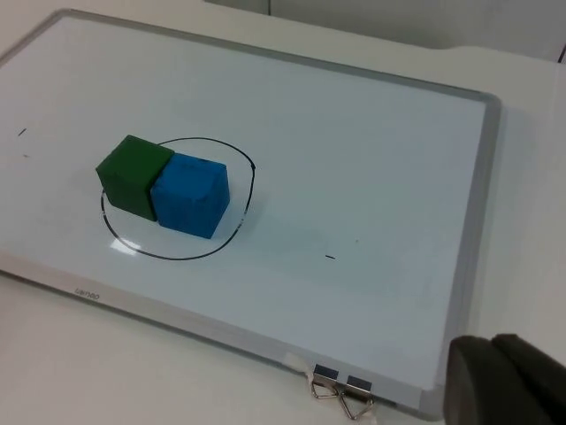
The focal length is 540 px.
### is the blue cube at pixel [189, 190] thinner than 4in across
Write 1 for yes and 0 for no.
1

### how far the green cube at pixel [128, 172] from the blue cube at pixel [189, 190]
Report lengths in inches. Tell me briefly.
2.4in or so.

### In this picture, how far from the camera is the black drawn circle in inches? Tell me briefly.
Close to 19.2in.

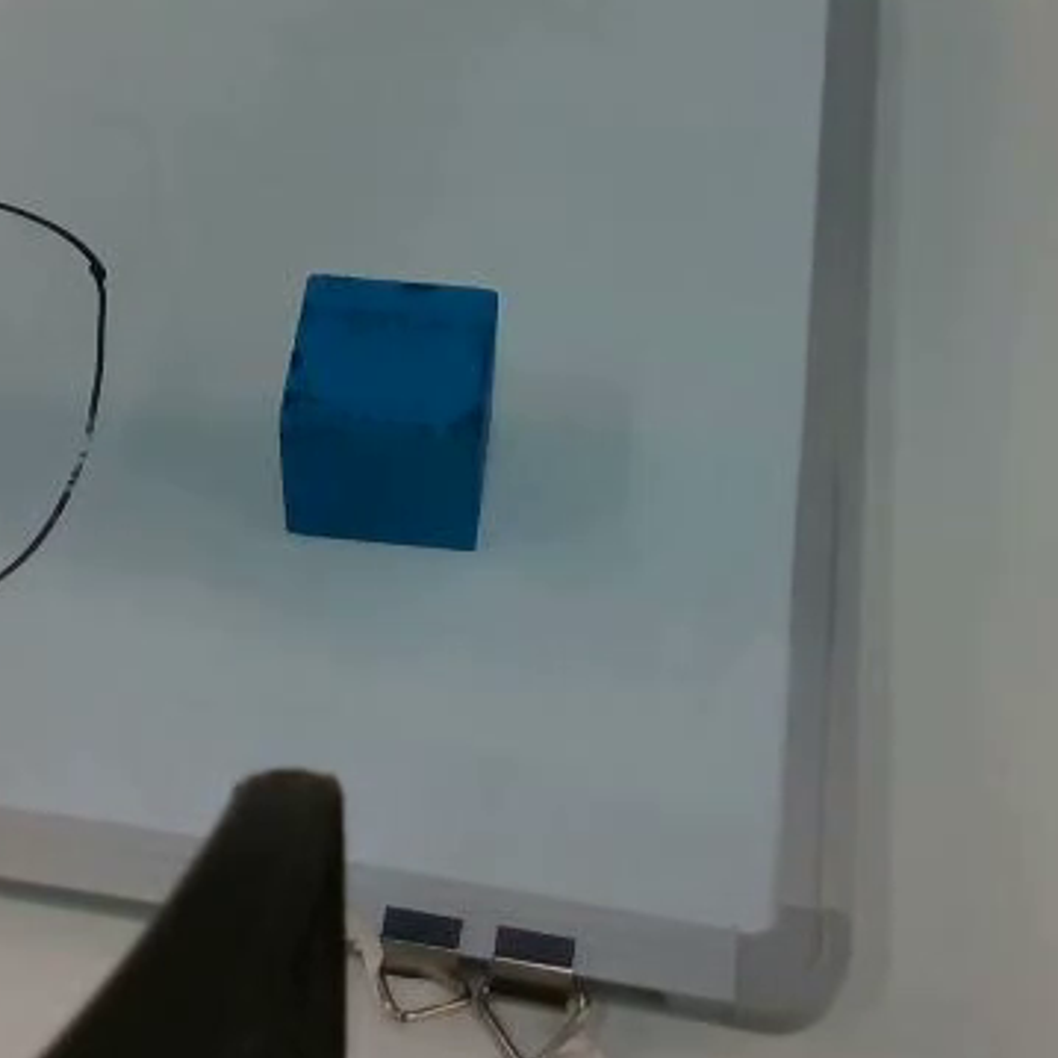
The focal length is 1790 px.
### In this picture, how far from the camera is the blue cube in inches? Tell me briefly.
Close to 17.5in.

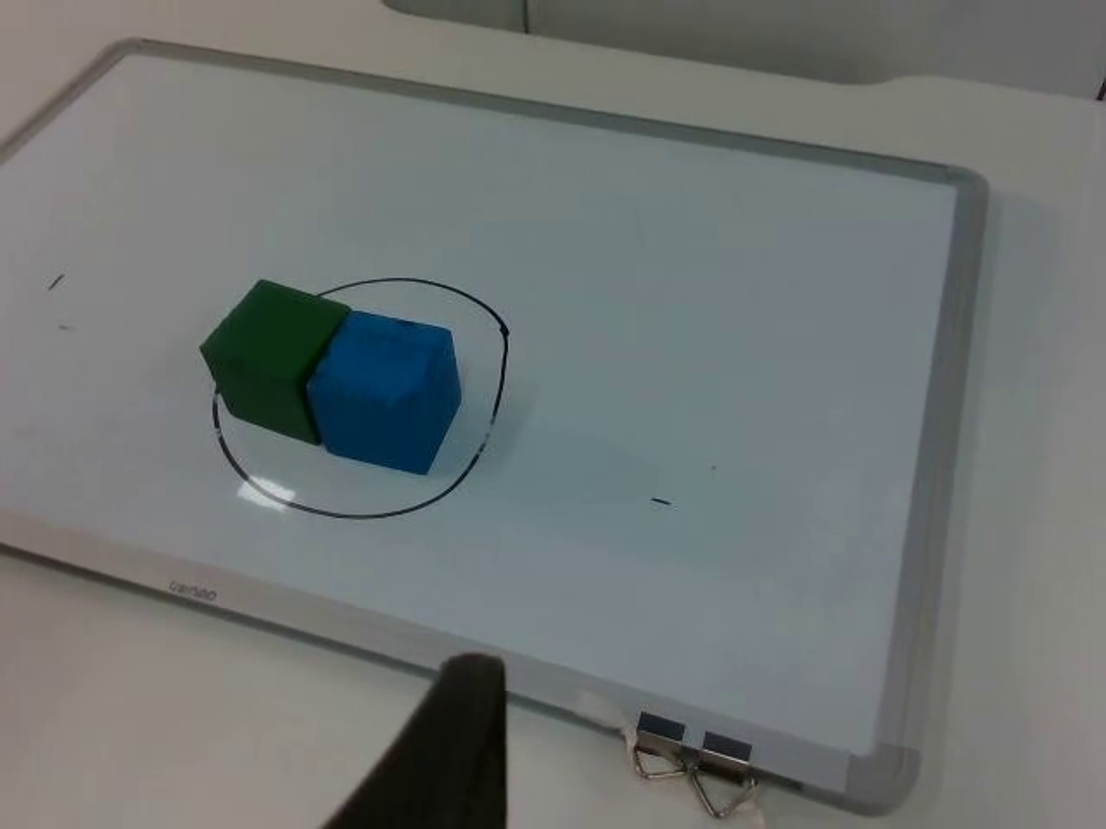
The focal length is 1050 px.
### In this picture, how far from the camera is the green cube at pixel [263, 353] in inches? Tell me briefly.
Close to 18.5in.

